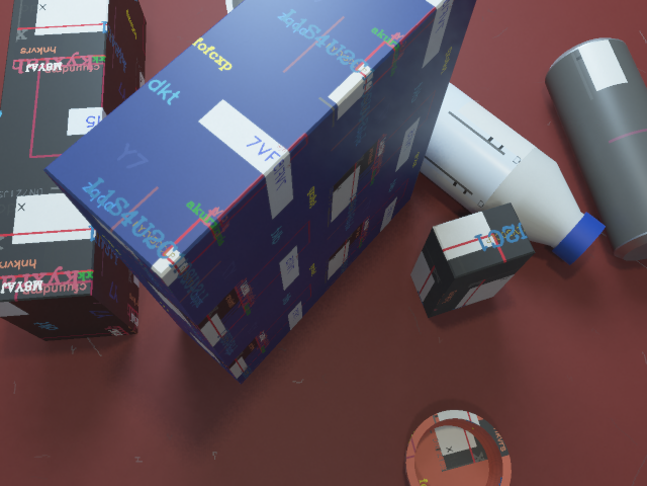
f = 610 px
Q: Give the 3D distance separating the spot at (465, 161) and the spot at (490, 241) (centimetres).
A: 7
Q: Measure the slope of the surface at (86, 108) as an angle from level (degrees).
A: 0
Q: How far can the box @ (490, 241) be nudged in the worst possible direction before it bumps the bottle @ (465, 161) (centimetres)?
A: 1
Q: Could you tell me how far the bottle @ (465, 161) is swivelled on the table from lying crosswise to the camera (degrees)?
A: 43
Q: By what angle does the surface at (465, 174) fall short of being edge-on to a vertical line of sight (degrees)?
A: 36
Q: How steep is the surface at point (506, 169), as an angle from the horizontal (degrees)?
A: 18
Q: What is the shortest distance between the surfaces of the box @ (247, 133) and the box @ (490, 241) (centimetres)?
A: 3
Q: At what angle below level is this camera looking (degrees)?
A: 69
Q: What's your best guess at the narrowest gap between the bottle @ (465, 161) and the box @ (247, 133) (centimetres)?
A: 1
